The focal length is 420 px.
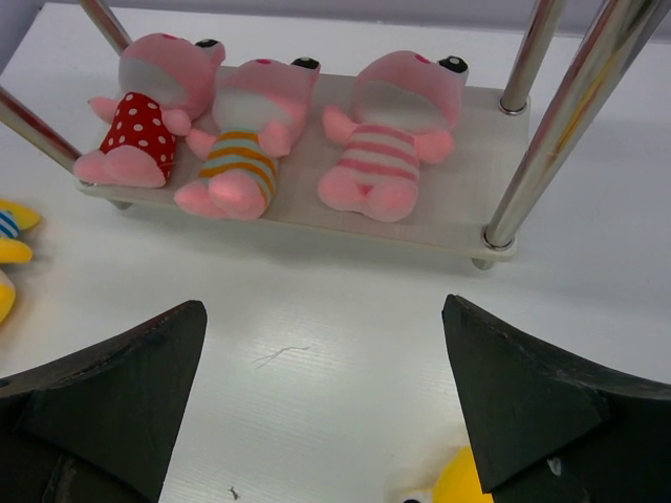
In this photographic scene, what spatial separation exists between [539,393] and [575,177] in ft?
1.565

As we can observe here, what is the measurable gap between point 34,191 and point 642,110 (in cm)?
79.9

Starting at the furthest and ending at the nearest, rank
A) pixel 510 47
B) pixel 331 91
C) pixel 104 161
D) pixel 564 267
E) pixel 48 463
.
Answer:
pixel 510 47, pixel 331 91, pixel 564 267, pixel 104 161, pixel 48 463

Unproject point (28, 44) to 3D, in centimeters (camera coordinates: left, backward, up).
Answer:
(51.1, -67.8, 34.8)

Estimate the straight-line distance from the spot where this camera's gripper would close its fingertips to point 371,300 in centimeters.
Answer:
31.1

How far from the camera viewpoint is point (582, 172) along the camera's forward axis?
47.8 centimetres

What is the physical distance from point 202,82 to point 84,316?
308 millimetres

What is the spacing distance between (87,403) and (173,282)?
43.8 cm

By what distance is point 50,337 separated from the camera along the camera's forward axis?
48.6 centimetres

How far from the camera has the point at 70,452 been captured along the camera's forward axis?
75 millimetres

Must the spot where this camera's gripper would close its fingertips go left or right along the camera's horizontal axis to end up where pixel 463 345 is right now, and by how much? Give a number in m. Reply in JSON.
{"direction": "right", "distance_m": 0.044}

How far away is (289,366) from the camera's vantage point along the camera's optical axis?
44.0 cm

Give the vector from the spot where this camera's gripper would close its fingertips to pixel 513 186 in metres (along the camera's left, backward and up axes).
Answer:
(-0.134, -0.153, 0.069)

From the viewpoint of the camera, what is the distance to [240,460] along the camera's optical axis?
413mm

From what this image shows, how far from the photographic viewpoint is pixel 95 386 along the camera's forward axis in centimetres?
8.2

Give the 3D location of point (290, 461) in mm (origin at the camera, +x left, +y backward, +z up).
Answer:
(46, -407, -205)

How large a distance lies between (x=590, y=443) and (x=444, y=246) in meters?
0.344

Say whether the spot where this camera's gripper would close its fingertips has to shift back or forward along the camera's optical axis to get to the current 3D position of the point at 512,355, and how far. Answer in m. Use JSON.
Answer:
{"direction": "back", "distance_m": 0.058}

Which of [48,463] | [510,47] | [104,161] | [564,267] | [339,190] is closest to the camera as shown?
[48,463]

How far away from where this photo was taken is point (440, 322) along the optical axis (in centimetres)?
43.7

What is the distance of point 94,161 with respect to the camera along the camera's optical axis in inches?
16.46

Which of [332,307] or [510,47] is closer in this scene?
[332,307]

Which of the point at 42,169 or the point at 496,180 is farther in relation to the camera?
the point at 42,169

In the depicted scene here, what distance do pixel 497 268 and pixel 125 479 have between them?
1.386 ft

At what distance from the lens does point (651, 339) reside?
40.6 centimetres

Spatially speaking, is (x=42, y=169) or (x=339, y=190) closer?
(x=339, y=190)

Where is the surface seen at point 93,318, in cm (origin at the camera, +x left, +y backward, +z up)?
(29.0, -48.9, -7.6)
